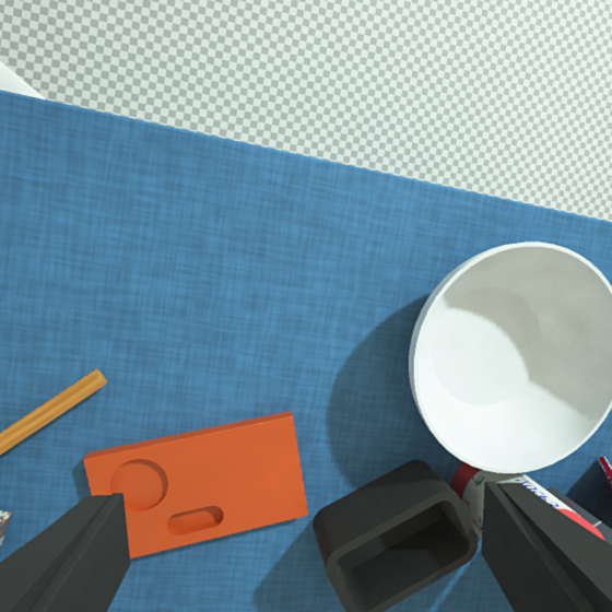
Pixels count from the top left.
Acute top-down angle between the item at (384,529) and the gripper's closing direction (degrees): 23°
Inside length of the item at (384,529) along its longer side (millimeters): 74 mm
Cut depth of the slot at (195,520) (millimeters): 6 mm
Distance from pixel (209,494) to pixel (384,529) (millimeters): 100 mm
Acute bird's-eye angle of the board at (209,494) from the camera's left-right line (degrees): 8°
